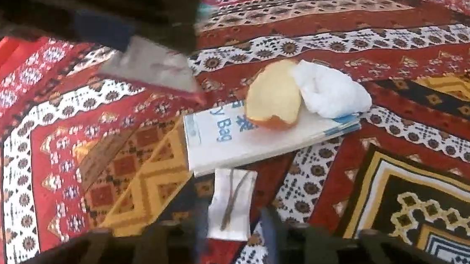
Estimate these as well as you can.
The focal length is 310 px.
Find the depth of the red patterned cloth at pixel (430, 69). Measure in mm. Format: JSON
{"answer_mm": 247}

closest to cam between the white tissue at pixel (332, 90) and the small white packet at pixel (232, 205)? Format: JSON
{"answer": "small white packet"}

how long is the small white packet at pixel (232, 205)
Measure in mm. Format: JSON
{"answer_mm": 45}

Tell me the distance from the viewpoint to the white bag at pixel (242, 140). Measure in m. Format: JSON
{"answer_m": 0.216}

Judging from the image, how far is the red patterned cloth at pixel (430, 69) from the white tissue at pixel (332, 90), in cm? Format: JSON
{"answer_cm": 12.4}

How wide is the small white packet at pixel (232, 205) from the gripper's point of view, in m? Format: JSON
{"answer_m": 0.024}

